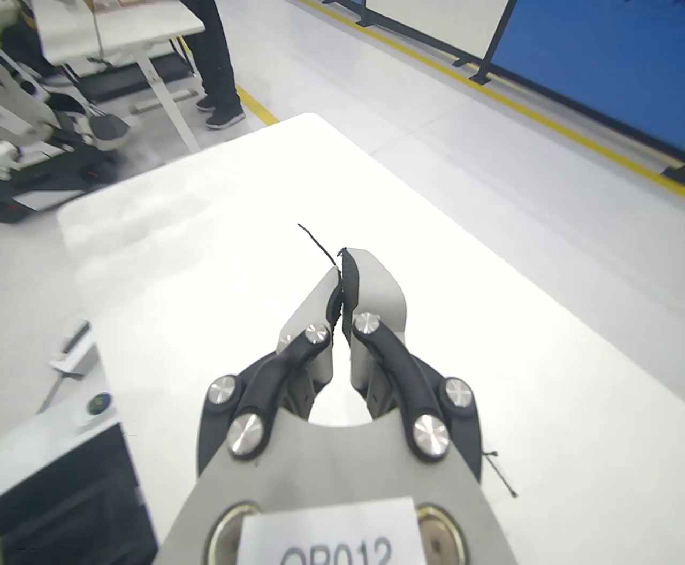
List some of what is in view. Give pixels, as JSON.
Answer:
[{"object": "zip tie", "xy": [317, 243]}]

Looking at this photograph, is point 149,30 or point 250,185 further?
point 149,30

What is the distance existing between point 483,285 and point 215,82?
1.88 m

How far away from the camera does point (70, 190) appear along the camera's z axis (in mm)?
1250

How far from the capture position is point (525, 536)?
0.26 metres

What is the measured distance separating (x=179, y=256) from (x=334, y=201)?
294 mm

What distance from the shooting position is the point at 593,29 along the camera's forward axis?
1354mm

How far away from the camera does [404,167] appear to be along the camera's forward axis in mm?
1461

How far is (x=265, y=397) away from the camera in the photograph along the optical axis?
6.9 centimetres

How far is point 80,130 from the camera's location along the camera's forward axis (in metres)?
0.30

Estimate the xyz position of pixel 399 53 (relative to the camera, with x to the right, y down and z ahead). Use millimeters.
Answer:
(456, -1852, 2052)

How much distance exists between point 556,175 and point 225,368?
1.93 m

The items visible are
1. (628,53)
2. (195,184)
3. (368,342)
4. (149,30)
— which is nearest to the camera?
(368,342)

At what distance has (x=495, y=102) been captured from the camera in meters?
1.74

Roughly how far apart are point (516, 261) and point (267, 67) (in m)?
2.36

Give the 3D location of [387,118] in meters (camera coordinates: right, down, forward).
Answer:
(0.288, -1.056, 1.672)

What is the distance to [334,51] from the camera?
2087mm

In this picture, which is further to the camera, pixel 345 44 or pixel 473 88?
pixel 345 44
